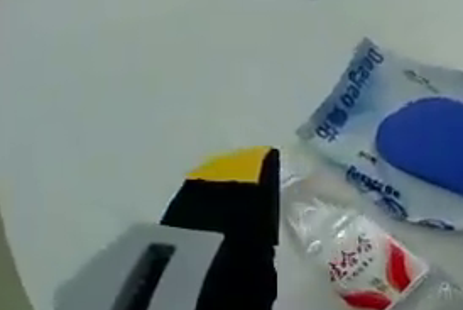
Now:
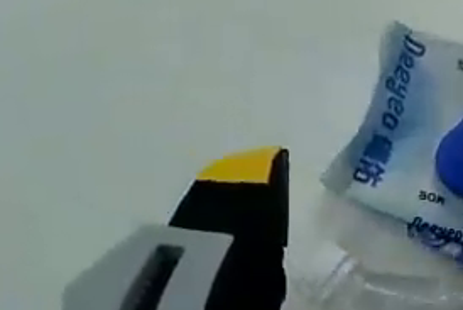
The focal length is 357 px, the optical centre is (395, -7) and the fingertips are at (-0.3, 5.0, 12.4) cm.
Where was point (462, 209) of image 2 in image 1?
[387, 169]
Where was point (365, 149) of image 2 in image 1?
[328, 115]
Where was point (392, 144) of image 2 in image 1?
[347, 117]
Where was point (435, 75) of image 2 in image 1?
[386, 77]
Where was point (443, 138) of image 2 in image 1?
[384, 119]
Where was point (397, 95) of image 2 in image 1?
[356, 85]
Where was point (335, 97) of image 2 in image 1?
[316, 82]
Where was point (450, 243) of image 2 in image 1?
[373, 190]
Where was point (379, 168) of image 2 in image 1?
[335, 131]
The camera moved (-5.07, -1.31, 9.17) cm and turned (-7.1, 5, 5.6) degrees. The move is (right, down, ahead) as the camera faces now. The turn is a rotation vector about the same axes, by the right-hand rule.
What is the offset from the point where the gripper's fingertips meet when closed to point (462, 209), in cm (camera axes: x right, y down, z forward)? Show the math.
Same point in image 1: (387, 169)
Lens distortion: too large to triangulate
Depth ~ 16.0 cm
Right of the camera ~ 3.5 cm
Down from the camera ~ 11.3 cm
Offset = (right, down, depth) - fingertips = (3.5, 11.3, 16.0) - (-0.3, 5.0, 12.4) = (3.8, 6.3, 3.6) cm
Between the fingers? no
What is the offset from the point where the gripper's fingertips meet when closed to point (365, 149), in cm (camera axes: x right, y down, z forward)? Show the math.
Same point in image 1: (328, 115)
Lens distortion: noticeable, but triangulation still works here
Corrected for the turn = (328, 115) rotated by (7.1, -5, -5.6) degrees = (308, 76)
Disparity in y = 76 - 149 = -73 px
Pixels from centre = 76 - (-7) = 83 px
Depth = (focal length * move down - pixels from centre * move ahead) / disparity = (357 * (-1.31) - 83 * 9.17) / (-73) = (-467.67 - 761.11) / (-73) = -1228.78 / (-73) = 16.8 cm
Right of the camera ~ -1.5 cm
Down from the camera ~ 7.9 cm
Offset = (right, down, depth) - fingertips = (-1.5, 7.9, 16.8) - (-0.3, 5.0, 12.4) = (-1.2, 2.9, 4.4) cm
Between the fingers? no
